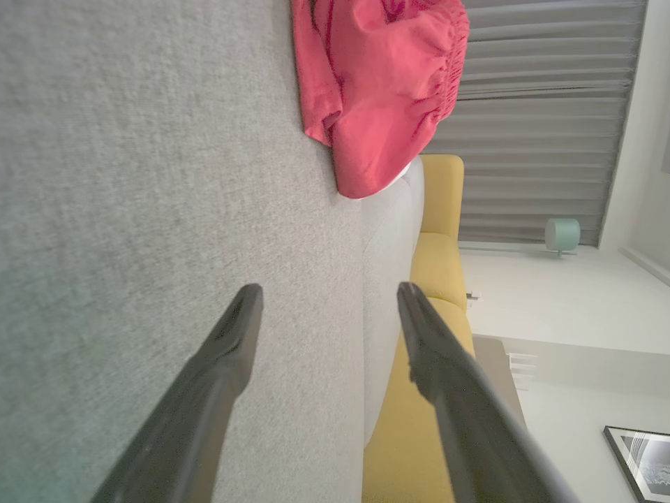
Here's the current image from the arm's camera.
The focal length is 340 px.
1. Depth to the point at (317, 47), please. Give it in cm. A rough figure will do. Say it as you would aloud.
nineteen centimetres
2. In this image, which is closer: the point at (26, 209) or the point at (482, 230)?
the point at (26, 209)
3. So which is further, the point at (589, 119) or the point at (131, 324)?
the point at (589, 119)
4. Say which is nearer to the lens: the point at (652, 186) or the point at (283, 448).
the point at (283, 448)
